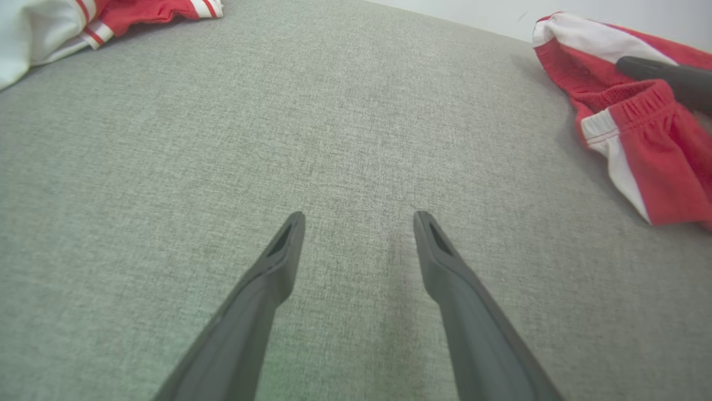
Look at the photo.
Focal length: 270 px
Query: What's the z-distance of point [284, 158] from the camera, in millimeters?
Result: 143 millimeters from the camera.
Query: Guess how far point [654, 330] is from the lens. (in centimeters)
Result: The camera is 12.6 centimeters from point [654, 330].
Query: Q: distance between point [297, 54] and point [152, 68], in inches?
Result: Best guess: 3.8 inches.
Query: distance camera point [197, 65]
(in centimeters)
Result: It's roughly 17.5 centimeters from the lens.
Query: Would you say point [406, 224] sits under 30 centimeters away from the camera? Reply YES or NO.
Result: YES
